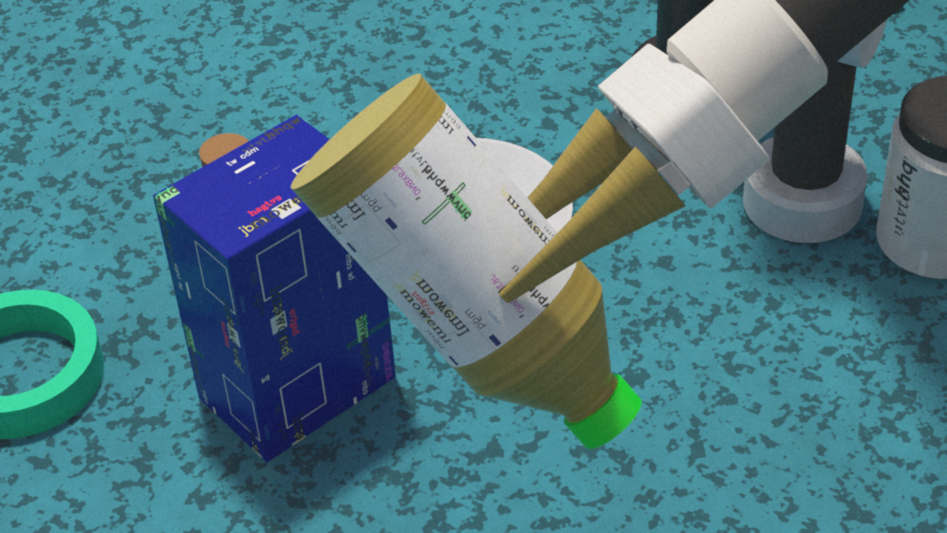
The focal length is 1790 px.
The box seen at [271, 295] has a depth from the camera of 965 millimeters.
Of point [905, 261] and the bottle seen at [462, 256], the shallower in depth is the bottle seen at [462, 256].
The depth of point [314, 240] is 965 millimeters.
